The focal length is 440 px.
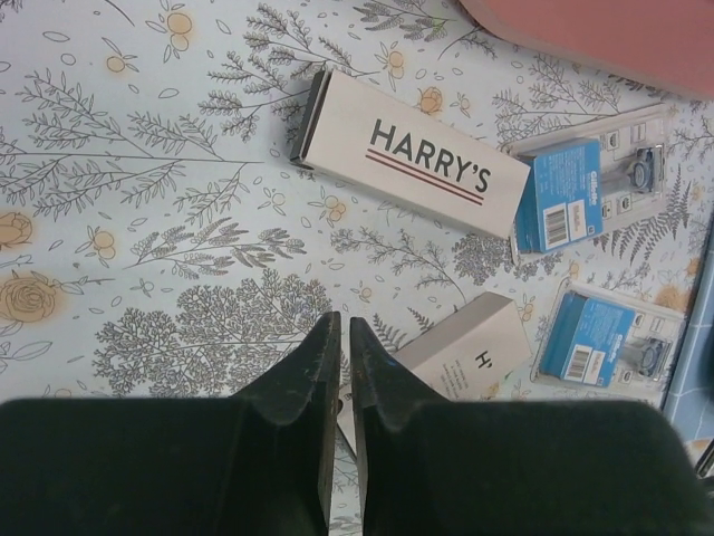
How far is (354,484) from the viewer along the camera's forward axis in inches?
14.05

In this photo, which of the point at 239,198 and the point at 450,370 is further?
the point at 450,370

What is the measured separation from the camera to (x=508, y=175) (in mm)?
312

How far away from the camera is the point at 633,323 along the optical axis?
44.9cm

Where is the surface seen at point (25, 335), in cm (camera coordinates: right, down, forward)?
(-18.5, 3.6, 24.8)

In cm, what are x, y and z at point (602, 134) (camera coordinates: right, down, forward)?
(22.4, -12.1, 38.1)

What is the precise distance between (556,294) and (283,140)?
0.282 m

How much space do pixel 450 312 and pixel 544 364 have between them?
0.408ft

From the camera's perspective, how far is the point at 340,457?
1.136ft

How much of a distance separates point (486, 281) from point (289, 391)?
0.313 m

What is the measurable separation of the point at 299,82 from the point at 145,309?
17.2 centimetres

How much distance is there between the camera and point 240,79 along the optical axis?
0.264 m

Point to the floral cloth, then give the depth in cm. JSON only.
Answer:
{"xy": [166, 222], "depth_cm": 26.4}

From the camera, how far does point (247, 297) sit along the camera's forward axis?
0.959ft

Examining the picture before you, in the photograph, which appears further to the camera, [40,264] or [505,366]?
[505,366]

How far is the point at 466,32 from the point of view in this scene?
0.314 metres

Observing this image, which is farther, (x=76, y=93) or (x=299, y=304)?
(x=299, y=304)

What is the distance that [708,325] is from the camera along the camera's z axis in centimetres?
48.8
